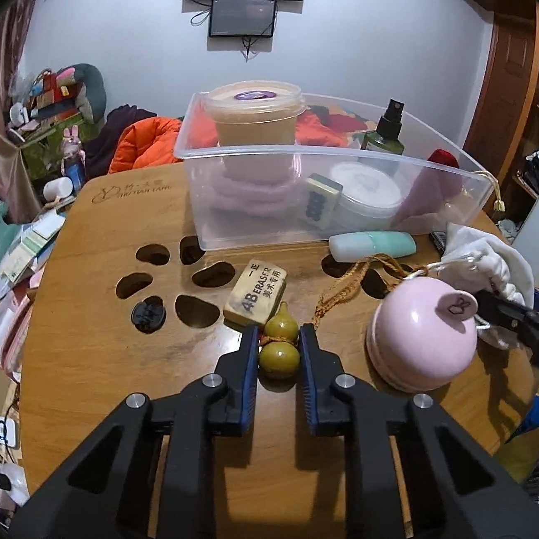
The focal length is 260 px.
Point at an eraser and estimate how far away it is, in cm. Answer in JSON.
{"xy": [256, 292], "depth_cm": 13.5}
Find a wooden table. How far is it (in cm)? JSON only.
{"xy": [115, 249], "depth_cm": 15.7}
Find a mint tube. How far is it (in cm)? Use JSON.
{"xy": [372, 246], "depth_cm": 16.7}
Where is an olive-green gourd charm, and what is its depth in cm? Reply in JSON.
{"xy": [279, 359], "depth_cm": 10.8}
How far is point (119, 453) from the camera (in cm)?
4.2
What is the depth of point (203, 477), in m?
0.041
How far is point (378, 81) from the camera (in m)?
1.423
